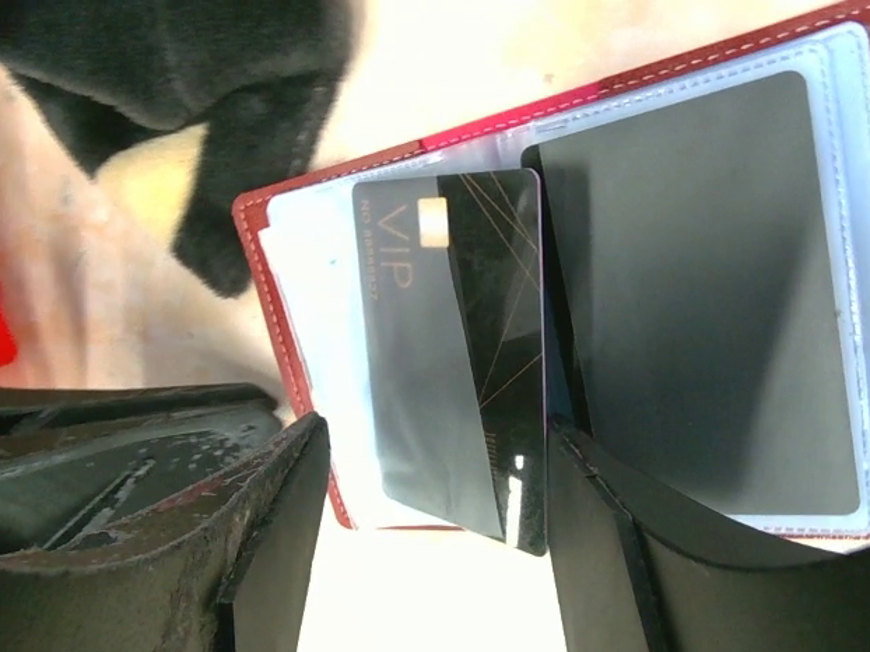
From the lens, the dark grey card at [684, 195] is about twelve centimetres away.
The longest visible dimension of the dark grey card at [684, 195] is eight centimetres.
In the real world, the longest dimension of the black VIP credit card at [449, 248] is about eight centimetres.
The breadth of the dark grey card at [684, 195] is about five centimetres.
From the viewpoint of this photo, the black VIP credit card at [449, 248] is thirteen centimetres away.
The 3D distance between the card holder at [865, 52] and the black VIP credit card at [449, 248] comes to eight centimetres.
